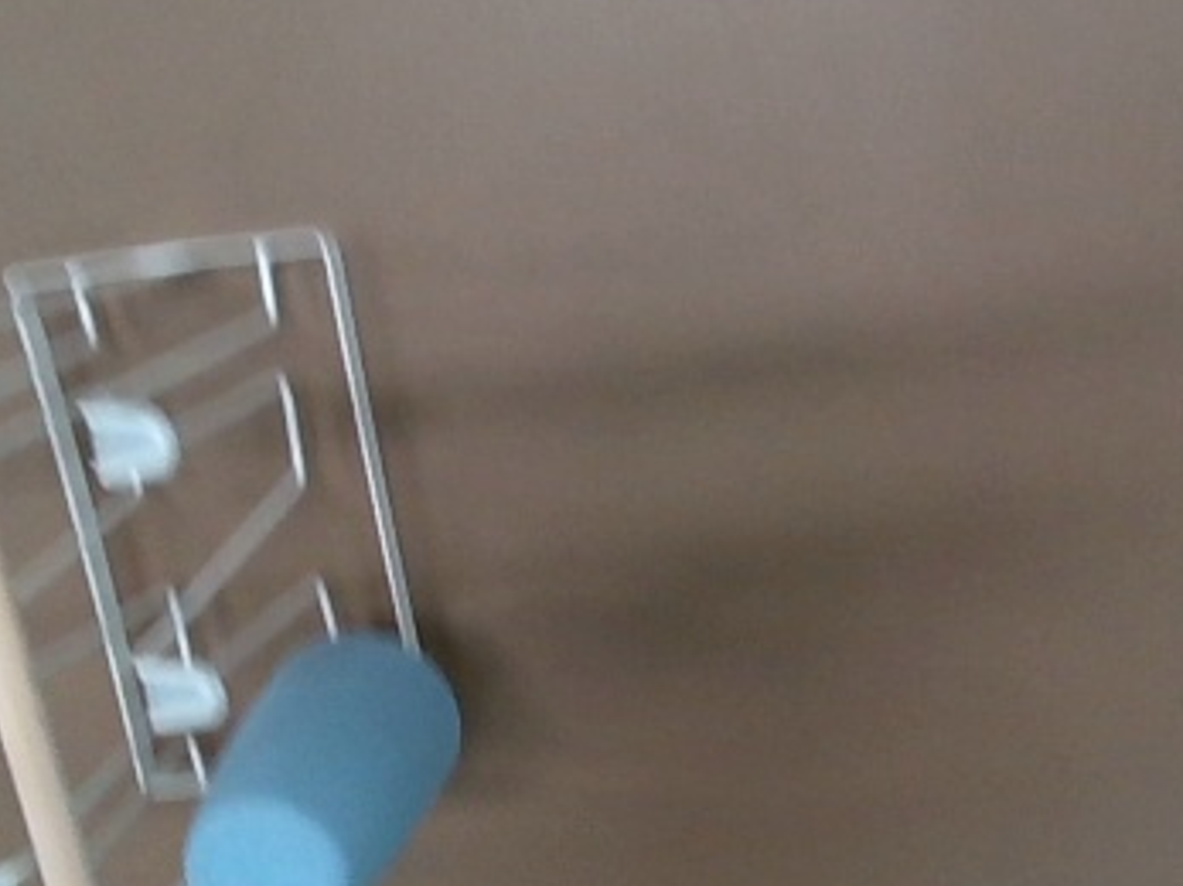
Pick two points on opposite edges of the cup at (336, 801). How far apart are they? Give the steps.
Real size ≈ 7.4 cm
Opposite edges: (235, 733), (404, 848)
Size in pixels = √((404 - 235)² + (848 - 733)²) = 204 px
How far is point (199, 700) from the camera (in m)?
0.399
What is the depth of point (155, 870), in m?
0.593
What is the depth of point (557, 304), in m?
0.515
